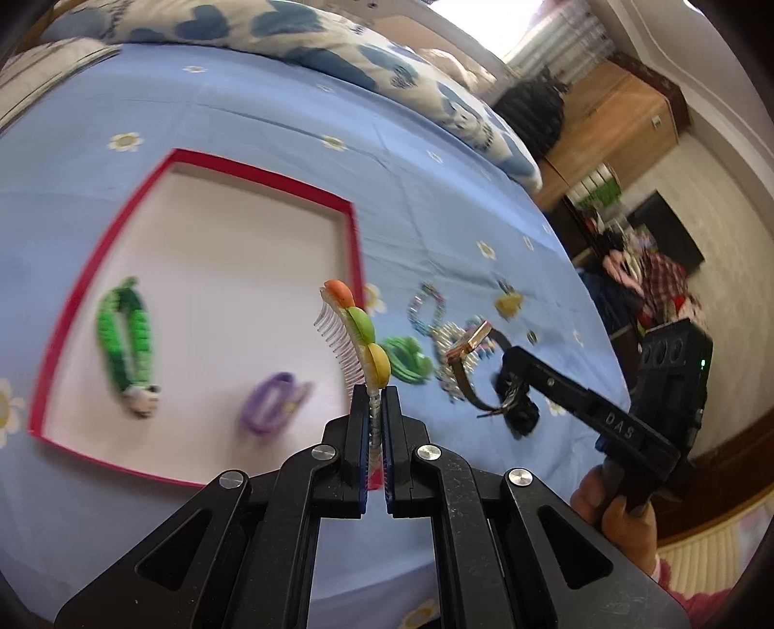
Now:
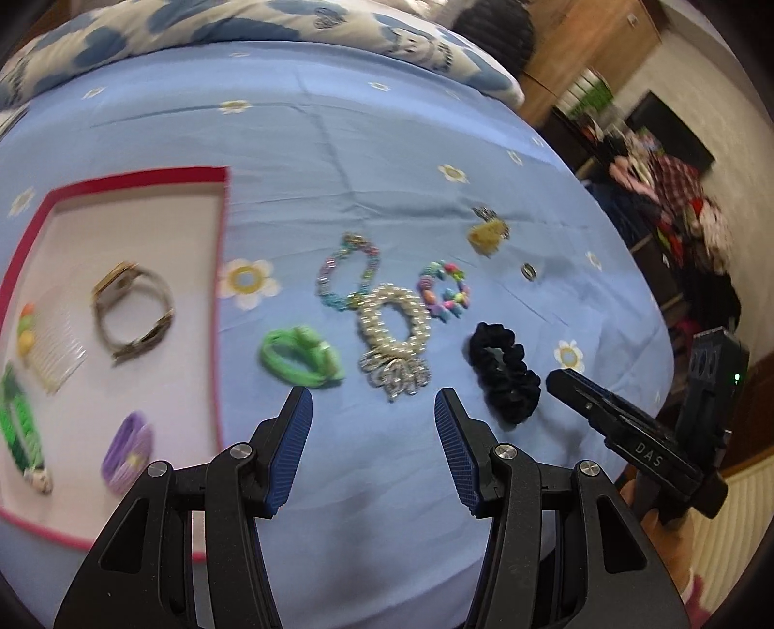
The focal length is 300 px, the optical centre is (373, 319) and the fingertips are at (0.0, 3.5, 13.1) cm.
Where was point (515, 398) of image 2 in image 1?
[524, 416]
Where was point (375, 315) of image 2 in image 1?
[447, 342]
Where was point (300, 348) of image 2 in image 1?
[408, 352]
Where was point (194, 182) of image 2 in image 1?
[320, 204]
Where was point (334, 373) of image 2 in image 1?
[426, 375]
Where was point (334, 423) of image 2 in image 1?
[420, 410]
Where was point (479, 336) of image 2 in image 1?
[504, 372]
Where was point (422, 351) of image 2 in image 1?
[471, 374]
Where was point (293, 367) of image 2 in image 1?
[401, 365]
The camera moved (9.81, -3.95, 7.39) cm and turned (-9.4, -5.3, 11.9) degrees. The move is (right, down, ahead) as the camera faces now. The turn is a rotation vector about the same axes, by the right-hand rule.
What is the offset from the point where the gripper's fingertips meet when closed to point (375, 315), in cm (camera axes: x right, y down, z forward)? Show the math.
Match in image 1: (447, 342)
Lens distortion: small
Corrected for the turn = (447, 342) rotated by (9.4, 5.3, -11.9) degrees = (476, 274)
Parallax in x = 476 − 375 = 101 px
Pixels from centre = 476 − 373 = 103 px
Depth = (focal length × move right − pixels from centre × move ahead) ÷ parallax = (300 × 9.81 − 103 × 7.39) ÷ 101 = (2943 − 761.17) ÷ 101 = 2181.83 ÷ 101 = 21.6 cm
Right of the camera = (x − centre x) × depth ÷ focal length = (375 − 373) × 21.6 ÷ 300 = 0.1 cm
Down from the camera = (y − centre y) × depth ÷ focal length = (315 − 319) × 21.6 ÷ 300 = -0.3 cm
Offset = (right, down, depth) − fingertips = (0.1, -0.3, 21.6) − (0.0, 3.5, 13.1) = (0.1, -3.8, 8.5) cm
Would the fingertips close on that exact spot? no
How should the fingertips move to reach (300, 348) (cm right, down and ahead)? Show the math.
Match in image 1: (408, 352)
Lens distortion: small
Corrected for the turn = (408, 352) rotated by (9.4, 5.3, -11.9) degrees = (437, 292)
Parallax in x = 437 − 300 = 137 px
Pixels from centre = 437 − 373 = 64 px
Depth = (focal length × move right − pixels from centre × move ahead) ÷ parallax = (300 × 9.81 − 64 × 7.39) ÷ 137 = (2943 − 472.96) ÷ 137 = 2470.04 ÷ 137 = 18.0 cm
Right of the camera = (x − centre x) × depth ÷ focal length = (300 − 373) × 18.0 ÷ 300 = -4.4 cm
Down from the camera = (y − centre y) × depth ÷ focal length = (348 − 319) × 18.0 ÷ 300 = 1.7 cm
Offset = (right, down, depth) − fingertips = (-4.4, 1.7, 18.0) − (0.0, 3.5, 13.1) = (-4.4, -1.8, 4.9) cm
Would the fingertips close on that exact spot? no
